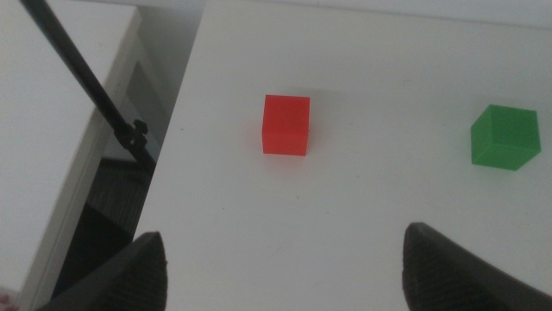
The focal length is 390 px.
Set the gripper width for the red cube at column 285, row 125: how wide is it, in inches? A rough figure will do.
2
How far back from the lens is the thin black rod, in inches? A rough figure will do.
16
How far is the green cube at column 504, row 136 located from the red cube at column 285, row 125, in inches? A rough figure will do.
9
